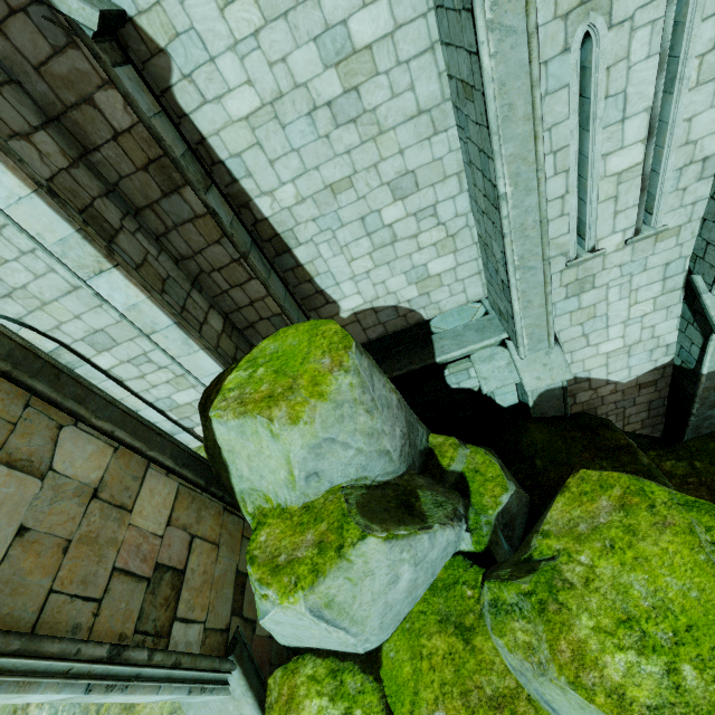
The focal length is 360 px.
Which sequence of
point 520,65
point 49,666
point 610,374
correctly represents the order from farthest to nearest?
1. point 610,374
2. point 520,65
3. point 49,666

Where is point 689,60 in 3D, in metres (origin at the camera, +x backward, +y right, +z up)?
(-4.08, 3.79, 3.38)

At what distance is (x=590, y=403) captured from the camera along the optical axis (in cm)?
811

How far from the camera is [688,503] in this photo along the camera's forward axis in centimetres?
336

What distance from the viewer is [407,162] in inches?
217

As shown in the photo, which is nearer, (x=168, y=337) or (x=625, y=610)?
(x=625, y=610)

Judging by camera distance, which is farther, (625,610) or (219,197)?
(219,197)

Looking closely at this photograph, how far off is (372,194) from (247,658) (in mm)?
6386

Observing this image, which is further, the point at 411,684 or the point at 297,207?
the point at 297,207

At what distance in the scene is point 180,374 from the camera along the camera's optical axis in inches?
248

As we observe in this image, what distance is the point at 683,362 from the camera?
713cm

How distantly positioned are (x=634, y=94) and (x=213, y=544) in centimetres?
726

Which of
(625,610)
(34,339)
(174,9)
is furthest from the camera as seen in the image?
(34,339)

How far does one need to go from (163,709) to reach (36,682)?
3.22 meters

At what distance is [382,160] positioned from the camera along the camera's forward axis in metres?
5.46

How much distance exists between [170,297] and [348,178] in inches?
127

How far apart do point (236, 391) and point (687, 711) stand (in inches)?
178

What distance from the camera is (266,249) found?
248 inches

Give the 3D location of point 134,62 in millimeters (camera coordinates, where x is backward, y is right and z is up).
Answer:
(-4438, -2767, 3668)

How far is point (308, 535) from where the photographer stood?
141 inches

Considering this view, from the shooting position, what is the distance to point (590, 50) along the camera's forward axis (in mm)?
4012

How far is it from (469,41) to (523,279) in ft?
9.80

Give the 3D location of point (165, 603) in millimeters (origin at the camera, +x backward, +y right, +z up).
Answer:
(-3346, -1793, -2305)
